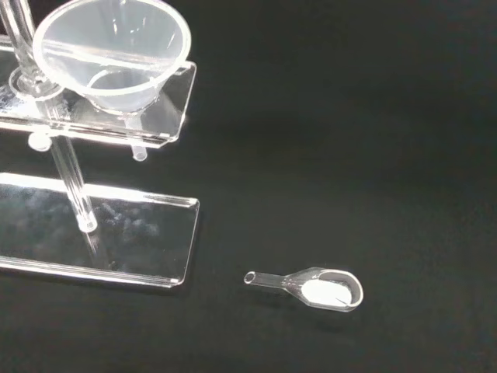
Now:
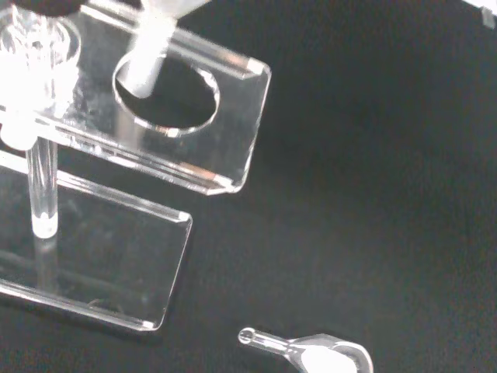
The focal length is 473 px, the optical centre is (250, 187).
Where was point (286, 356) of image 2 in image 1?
[285, 288]
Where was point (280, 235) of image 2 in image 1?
[274, 202]
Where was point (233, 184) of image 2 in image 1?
[171, 136]
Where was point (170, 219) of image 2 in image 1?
[182, 205]
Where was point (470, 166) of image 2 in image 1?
[445, 118]
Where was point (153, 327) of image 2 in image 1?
[178, 282]
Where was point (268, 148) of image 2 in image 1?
[256, 138]
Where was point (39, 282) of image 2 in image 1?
[90, 263]
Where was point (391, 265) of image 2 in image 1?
[375, 210]
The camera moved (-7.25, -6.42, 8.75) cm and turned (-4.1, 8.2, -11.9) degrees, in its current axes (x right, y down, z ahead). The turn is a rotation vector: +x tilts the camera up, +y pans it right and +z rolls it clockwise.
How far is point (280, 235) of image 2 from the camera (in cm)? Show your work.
In image 1: (274, 202)
Lens distortion: small
Corrected for the turn = (274, 202) rotated by (4.1, -8.2, 11.9) degrees = (207, 166)
Shift in x = 207 - 280 = -73 px
Pixels from centre = 207 - 250 = -43 px
Depth = (focal length * move right - pixels from centre * move ahead) / shift = (473 * (-7.25) - (-43) * 8.75) / (-73) = (-3429.25 - (-376.25)) / (-73) = -3053 / (-73) = 41.8 cm
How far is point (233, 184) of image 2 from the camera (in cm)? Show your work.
In image 1: (171, 136)
Lens distortion: small
Corrected for the turn = (171, 136) rotated by (4.1, -8.2, 11.9) degrees = (115, 76)
Shift in x = 115 - 233 = -118 px
Pixels from centre = 115 - 250 = -135 px
Depth = (focal length * move right - pixels from centre * move ahead) / shift = (473 * (-7.25) - (-135) * 8.75) / (-118) = (-3429.25 - (-1181.25)) / (-118) = -2248 / (-118) = 19.1 cm
